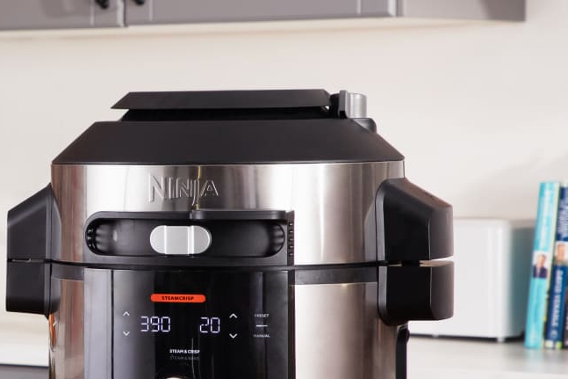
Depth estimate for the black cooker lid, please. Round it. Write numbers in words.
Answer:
Five feet.
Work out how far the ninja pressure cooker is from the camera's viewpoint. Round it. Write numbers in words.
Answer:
Five feet.
